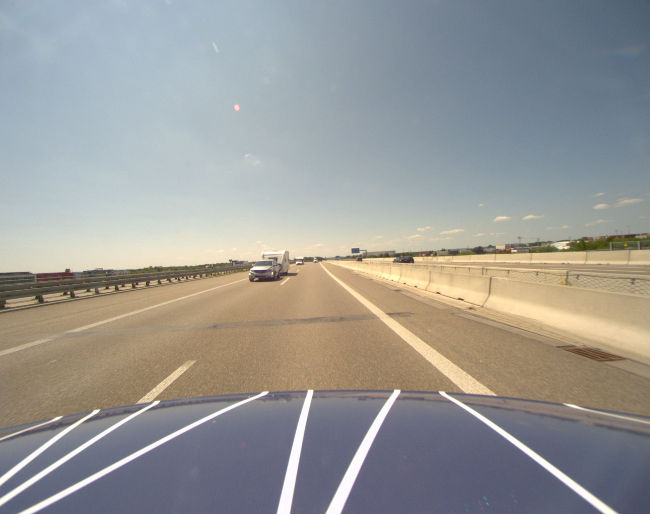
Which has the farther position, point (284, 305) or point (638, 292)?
point (284, 305)

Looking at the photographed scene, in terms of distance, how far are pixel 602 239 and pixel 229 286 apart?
352 ft

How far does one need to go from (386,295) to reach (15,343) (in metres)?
11.2

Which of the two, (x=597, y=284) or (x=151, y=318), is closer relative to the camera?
(x=597, y=284)

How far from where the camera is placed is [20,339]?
5.61 meters

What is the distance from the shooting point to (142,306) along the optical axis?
9758mm

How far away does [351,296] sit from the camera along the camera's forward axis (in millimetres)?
10951

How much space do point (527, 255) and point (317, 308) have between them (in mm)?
33530

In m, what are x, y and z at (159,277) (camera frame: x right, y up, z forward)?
(-12.03, -1.47, 17.83)

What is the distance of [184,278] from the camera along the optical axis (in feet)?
81.0

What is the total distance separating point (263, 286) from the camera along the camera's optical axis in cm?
1579

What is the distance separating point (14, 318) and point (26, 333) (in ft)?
10.7

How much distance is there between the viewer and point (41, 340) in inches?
216

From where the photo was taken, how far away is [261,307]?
29.4 ft

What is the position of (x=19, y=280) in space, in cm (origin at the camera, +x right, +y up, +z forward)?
(-2414, -189, 1883)

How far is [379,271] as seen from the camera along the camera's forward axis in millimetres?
18592

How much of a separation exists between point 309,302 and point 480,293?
5.52 metres

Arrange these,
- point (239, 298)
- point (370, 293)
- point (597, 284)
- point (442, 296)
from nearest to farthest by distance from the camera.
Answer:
point (597, 284) → point (442, 296) → point (239, 298) → point (370, 293)

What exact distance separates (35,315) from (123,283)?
6.35 metres

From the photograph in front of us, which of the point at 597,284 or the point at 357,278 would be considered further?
the point at 357,278

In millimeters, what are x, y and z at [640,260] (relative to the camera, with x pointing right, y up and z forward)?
(24127, -304, 21105)

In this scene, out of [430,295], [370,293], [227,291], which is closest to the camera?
[430,295]

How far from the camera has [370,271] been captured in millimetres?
21591
